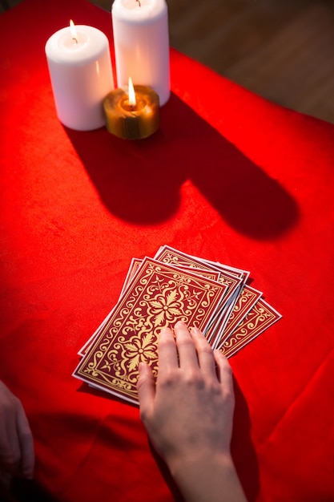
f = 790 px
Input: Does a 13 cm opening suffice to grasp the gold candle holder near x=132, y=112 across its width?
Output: yes
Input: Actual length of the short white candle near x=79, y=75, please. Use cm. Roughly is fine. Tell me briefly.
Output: Around 10 cm, longest side.
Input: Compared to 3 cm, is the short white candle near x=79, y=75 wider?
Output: yes
